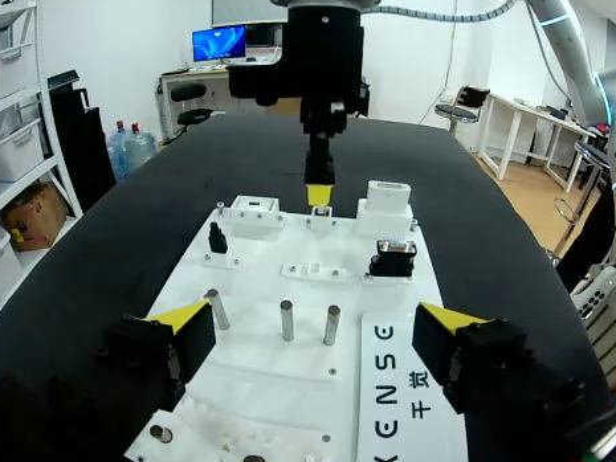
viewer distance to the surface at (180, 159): 49 cm
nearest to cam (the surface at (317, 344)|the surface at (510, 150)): the surface at (317, 344)
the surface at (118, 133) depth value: 158 cm
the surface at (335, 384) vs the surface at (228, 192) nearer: the surface at (335, 384)
